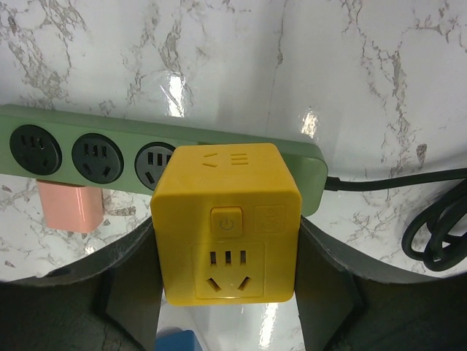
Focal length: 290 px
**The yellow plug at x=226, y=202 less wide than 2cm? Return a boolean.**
False

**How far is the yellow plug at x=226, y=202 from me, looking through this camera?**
Its depth is about 10.9cm.

